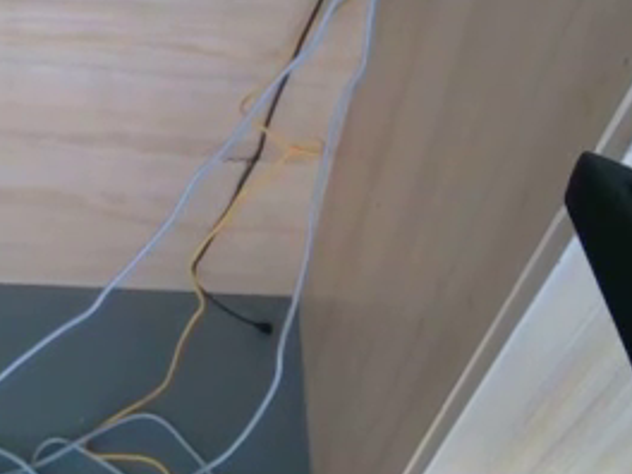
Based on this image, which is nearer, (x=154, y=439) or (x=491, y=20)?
(x=491, y=20)

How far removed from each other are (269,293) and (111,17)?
1.728 ft

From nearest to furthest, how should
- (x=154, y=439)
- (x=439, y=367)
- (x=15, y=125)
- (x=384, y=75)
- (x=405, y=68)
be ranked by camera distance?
1. (x=439, y=367)
2. (x=405, y=68)
3. (x=384, y=75)
4. (x=15, y=125)
5. (x=154, y=439)

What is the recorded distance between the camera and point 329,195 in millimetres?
1079

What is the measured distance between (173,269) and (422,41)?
60.6cm

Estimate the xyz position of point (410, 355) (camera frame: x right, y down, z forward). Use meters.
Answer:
(0.080, 0.105, 0.732)

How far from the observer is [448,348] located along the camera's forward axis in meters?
0.64

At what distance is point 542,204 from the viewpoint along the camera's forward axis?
50.9cm

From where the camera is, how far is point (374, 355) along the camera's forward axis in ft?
2.74

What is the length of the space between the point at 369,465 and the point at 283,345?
38.9cm

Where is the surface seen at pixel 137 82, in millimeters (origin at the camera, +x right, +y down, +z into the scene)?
(-216, -184, 953)

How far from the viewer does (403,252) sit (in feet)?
2.50

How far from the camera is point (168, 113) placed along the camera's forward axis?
39.02 inches

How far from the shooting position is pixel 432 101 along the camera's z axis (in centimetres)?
70.8

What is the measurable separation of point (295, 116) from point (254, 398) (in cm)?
41.1

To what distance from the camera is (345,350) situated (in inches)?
37.43

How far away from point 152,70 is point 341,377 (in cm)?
42.6

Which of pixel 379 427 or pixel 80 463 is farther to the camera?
pixel 80 463

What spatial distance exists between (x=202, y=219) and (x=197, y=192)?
0.06 m

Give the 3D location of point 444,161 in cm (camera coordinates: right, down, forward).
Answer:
(10.1, -6.0, 67.4)

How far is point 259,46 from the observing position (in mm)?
928

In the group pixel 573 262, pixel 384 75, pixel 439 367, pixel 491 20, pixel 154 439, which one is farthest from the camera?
pixel 154 439

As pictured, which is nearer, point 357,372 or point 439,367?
point 439,367
